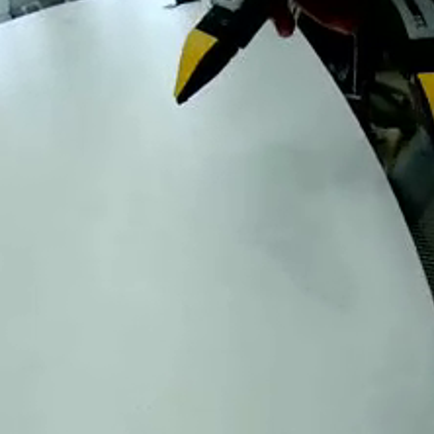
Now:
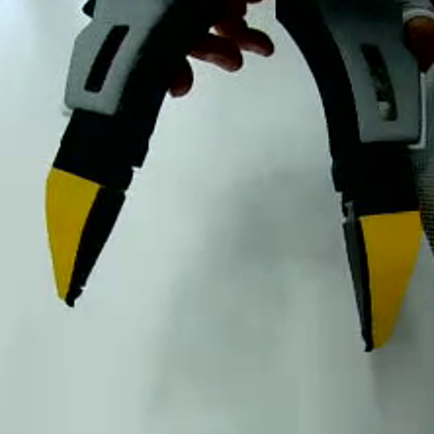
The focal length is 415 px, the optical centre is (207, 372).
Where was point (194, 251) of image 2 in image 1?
[213, 284]
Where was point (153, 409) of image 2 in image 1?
[174, 428]
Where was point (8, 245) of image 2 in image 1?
[40, 271]
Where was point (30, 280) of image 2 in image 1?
[61, 306]
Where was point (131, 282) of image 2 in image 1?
[156, 312]
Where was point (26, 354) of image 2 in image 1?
[58, 375]
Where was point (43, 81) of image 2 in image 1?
[69, 107]
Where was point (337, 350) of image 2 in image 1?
[341, 373]
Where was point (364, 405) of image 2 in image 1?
[362, 428]
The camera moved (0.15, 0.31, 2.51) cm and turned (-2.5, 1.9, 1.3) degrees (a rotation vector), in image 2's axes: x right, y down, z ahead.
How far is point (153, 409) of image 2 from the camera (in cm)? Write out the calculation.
Match in image 1: (174, 428)
Lens distortion: small
With the camera's turn undone = (174, 428) rotated by (2.5, -1.9, -1.3) degrees = (161, 411)
Parallax in x = 161 - 153 = 8 px, too small to triangulate
Depth by eye ≈ 19.7 cm
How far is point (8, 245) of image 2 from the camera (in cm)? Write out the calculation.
Match in image 1: (40, 271)
Lens distortion: too large to triangulate
Depth by eye ≈ 25.9 cm
